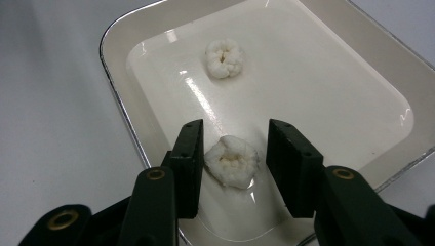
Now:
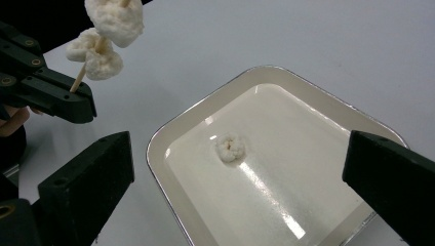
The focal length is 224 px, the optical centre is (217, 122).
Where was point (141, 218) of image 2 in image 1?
[81, 131]
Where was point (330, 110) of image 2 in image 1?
[361, 40]
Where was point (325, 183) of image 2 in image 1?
[338, 127]
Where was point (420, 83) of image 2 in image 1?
out of view
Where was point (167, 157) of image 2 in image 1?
[132, 58]
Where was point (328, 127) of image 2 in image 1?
[352, 62]
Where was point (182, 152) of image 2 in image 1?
[154, 55]
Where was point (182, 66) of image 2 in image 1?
out of view
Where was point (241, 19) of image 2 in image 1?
out of view
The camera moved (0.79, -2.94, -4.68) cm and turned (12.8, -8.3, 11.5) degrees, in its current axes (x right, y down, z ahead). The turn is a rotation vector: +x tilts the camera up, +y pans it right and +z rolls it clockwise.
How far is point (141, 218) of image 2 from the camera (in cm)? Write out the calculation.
Same point in image 1: (81, 131)
Lens distortion: small
With the camera's turn undone = (81, 131) rotated by (-12.8, 8.3, -11.5) degrees = (126, 203)
Shift in x = 126 − 141 = -15 px
Pixels from centre = 126 − 217 = -91 px
Depth = (focal length × move right − pixels from centre × move ahead) / shift = (224 × 0.79 − (-91) × (-4.68)) / (-15) = (176.96 − 425.88) / (-15) = -248.92 / (-15) = 16.6 cm
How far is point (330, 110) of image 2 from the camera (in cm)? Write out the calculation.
Same point in image 1: (361, 40)
Lens distortion: small
With the camera's turn undone = (361, 40) rotated by (-12.8, 8.3, -11.5) degrees = (383, 57)
Shift in x = 383 − 330 = 53 px
Pixels from centre = 383 − 217 = 166 px
Depth = (focal length × move right − pixels from centre × move ahead) / shift = (224 × 0.79 − 166 × (-4.68)) / 53 = (176.96 − (-776.88)) / 53 = 953.84 / 53 = 18.0 cm
